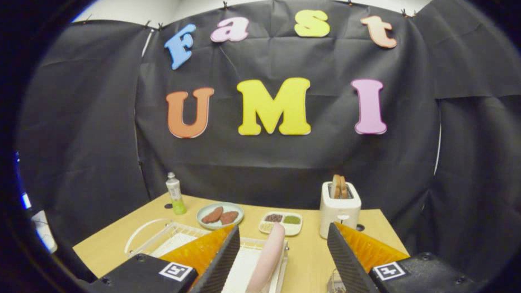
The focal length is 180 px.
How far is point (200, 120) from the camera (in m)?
0.846
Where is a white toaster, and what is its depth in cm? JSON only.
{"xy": [336, 207], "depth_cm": 51.3}
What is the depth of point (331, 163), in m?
0.837
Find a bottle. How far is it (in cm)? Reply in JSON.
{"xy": [172, 183], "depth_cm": 62.1}
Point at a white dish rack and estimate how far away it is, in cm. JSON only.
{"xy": [177, 234], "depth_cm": 49.0}
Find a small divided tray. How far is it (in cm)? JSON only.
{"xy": [276, 217], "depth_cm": 69.3}
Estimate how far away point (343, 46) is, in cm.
71.8
